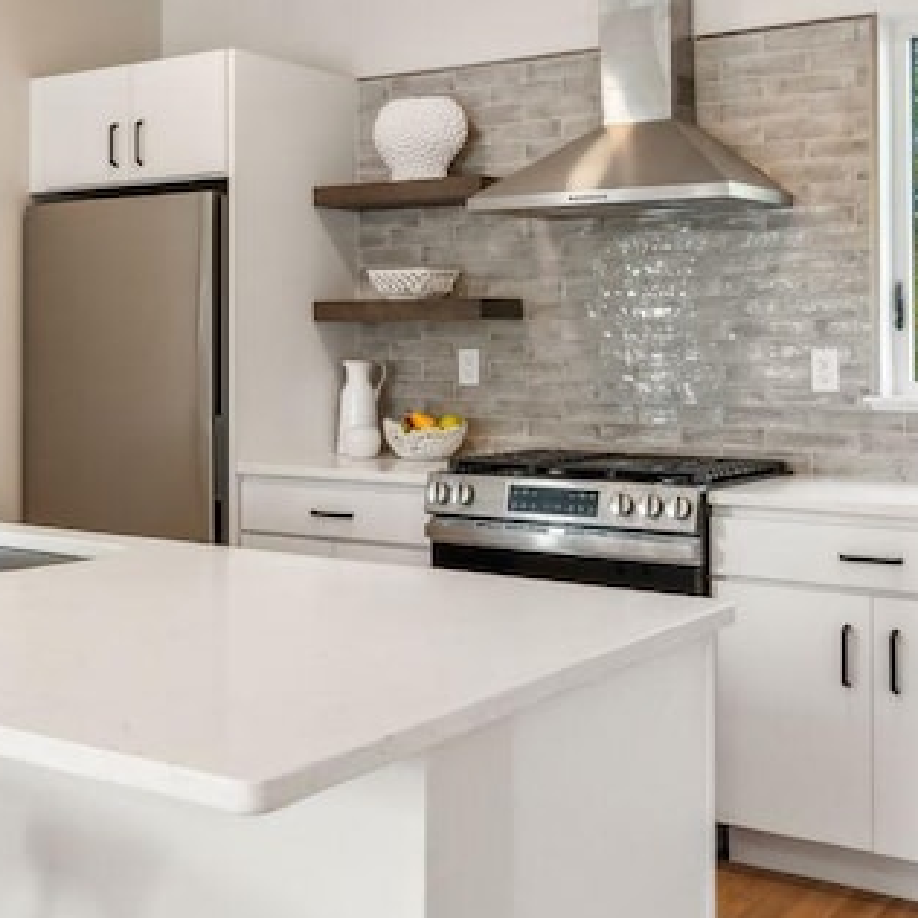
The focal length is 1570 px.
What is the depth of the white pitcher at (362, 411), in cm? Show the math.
Opposite edges: (359, 359), (359, 463)
Physical size: about 30.3 cm
Size in the image = 463 - 359 = 104 px
Depth = focal length * physical size / size in the image = 1570 * 30.3 / 104 = 457.4 cm
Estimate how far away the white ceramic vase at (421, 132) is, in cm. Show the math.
Opposite edges: (370, 133), (470, 133)
Physical size: about 28.5 cm
Size in the image = 470 - 370 = 100 px
Depth = focal length * physical size / size in the image = 1570 * 28.5 / 100 = 447.4 cm
